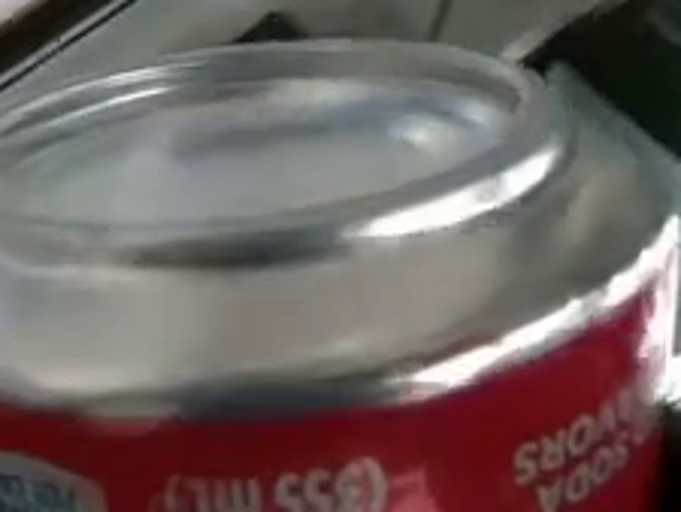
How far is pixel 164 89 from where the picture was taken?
0.096 metres

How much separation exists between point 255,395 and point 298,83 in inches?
1.71

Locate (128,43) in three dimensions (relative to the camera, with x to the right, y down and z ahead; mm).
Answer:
(-96, -95, 432)

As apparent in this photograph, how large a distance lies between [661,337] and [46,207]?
4.8 cm

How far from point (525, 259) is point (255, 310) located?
0.019m

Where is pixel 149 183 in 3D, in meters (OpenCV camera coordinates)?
(-0.016, -0.006, 0.079)

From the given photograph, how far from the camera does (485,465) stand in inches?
2.63

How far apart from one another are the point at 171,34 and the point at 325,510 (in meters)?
0.414

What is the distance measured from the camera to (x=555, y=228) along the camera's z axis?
0.073 m

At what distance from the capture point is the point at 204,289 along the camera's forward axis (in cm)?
6.4

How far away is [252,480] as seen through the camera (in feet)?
0.201

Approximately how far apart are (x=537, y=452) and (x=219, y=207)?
1.10 inches

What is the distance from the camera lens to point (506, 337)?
66mm

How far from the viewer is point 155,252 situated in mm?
65

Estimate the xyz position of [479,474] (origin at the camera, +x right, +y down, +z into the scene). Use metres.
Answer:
(0.009, 0.014, 0.067)

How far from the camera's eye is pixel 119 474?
0.061 meters

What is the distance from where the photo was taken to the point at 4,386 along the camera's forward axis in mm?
62

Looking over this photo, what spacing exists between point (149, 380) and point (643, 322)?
3.6 cm
